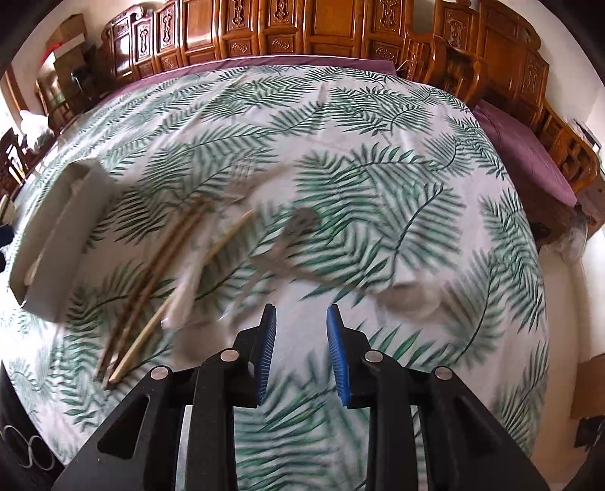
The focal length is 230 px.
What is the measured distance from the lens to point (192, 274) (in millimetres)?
168

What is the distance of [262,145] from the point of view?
0.241m

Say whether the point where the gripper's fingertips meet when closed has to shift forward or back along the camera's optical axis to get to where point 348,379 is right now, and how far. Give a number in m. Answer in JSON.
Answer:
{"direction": "back", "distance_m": 0.058}

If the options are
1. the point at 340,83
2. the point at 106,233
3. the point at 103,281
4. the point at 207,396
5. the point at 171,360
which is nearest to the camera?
the point at 207,396

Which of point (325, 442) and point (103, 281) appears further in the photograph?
point (103, 281)

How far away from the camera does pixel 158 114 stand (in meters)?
0.319

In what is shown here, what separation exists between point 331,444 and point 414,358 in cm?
8.2

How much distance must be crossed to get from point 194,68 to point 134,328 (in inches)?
48.30

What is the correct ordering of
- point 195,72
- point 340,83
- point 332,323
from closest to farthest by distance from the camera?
1. point 332,323
2. point 340,83
3. point 195,72

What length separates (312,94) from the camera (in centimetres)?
30.9

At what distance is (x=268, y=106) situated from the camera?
29.0 cm

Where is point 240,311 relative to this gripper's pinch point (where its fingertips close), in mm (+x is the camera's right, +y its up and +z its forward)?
(-44, -3, 28)

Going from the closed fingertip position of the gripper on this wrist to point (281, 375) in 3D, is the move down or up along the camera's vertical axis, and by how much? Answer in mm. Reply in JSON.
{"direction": "down", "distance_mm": 42}

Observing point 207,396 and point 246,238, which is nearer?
point 207,396

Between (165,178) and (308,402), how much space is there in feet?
0.865

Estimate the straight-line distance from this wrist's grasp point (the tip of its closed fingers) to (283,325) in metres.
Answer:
0.029

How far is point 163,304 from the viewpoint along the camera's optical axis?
15.8 centimetres

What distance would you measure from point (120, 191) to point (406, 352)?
0.347 meters

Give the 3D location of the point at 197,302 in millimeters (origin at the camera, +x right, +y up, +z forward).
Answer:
(-78, -36, 159)

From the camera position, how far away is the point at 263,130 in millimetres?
254

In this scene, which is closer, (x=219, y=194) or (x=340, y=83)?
(x=219, y=194)

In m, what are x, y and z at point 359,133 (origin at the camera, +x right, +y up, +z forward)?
(0.071, 0.149, 0.252)

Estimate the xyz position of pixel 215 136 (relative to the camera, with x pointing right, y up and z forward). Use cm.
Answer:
(-11.0, 15.3, 25.8)

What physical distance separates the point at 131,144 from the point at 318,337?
0.397 meters

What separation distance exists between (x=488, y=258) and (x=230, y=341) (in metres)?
0.237

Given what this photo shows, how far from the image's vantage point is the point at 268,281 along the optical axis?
16.7 centimetres

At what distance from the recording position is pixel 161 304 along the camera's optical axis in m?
0.158
